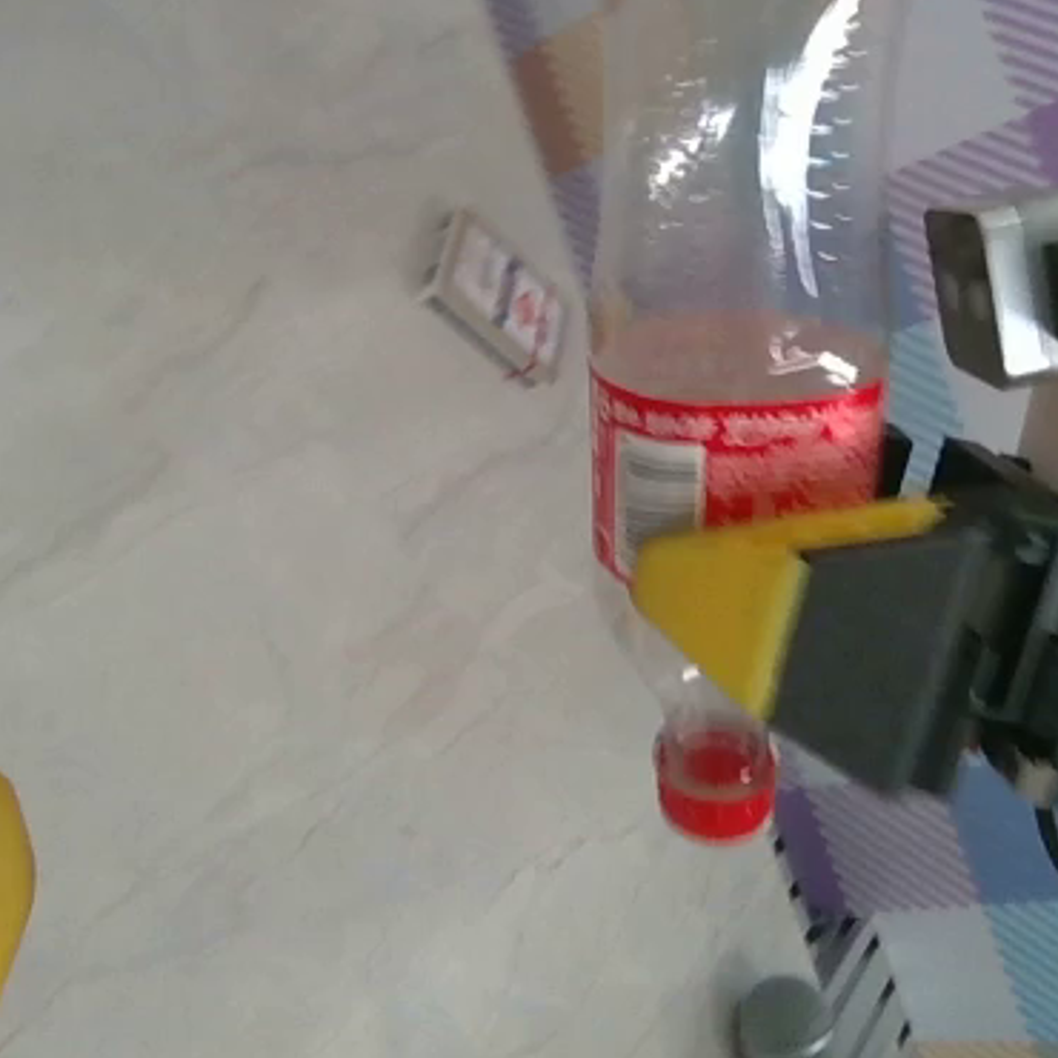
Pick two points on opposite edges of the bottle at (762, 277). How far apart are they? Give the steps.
Real span ≈ 6.0 cm
Opposite edges: (595, 268), (886, 284)
Apparent span = √((886 − 595)² + (284 − 268)²) = 291 px
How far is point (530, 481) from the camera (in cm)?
57.7
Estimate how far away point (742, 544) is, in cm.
22.0
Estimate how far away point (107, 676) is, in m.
0.37
